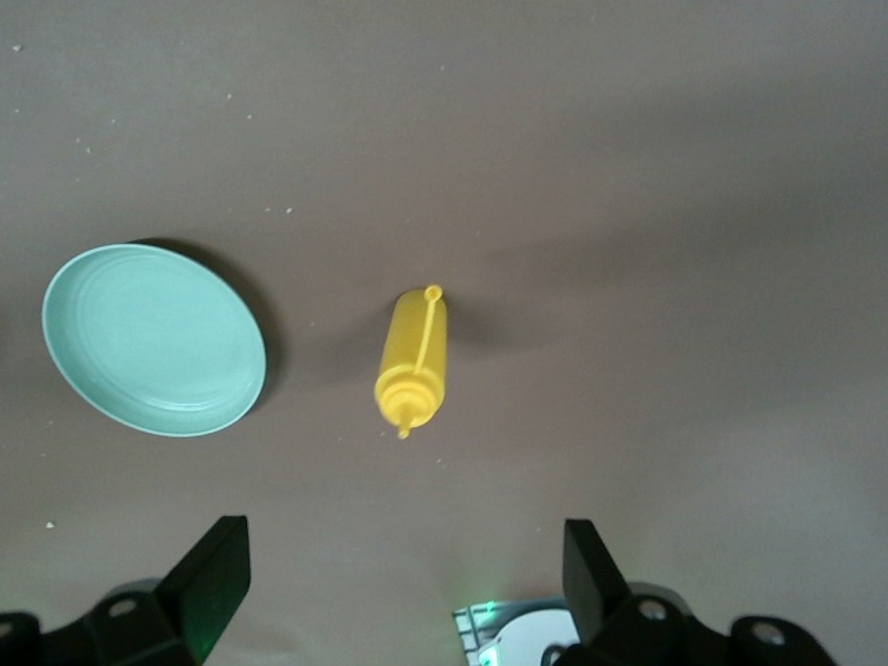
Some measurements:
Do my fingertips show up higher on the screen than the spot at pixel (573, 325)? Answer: no
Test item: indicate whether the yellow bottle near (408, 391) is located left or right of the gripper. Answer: left
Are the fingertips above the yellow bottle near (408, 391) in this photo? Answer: no
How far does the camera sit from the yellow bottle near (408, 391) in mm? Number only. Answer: 350
